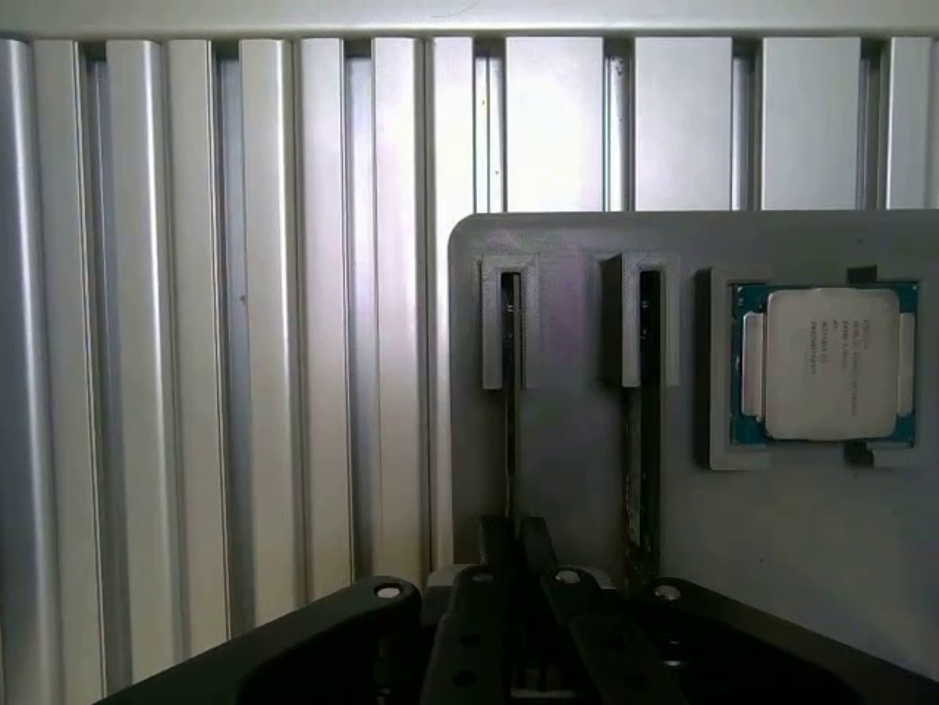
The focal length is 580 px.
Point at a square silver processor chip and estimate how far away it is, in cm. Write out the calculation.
Position in the image: (832, 351)
Opposite edges: (832, 288), (832, 439)
Size in the image = 439 − 288 = 151 px
Physical size ≈ 4.1 cm
Distance = focal length × physical size / size in the image = 580 × 4.1 / 151 = 15.7 cm
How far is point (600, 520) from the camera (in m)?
0.170
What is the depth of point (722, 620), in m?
0.090
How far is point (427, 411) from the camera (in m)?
0.182
